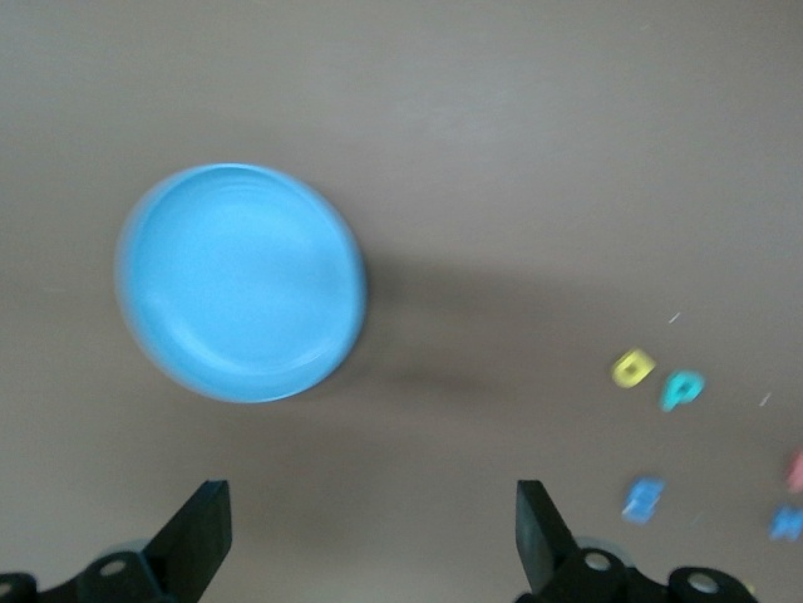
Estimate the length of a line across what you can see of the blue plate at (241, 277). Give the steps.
Real size ≈ 19.5 cm
Opposite edges: (240, 165), (240, 401)
Apparent size = 401 - 165 = 236 px
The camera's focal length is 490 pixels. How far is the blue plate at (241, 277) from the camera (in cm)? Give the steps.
Depth = focal length · real size / apparent size = 490 · 19.5 / 236 = 40.5 cm
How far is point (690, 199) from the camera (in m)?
0.379
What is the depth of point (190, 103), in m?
0.383
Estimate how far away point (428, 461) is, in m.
0.447
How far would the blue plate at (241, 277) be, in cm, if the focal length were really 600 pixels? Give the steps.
Depth = focal length · real size / apparent size = 600 · 19.5 / 236 = 49.6 cm
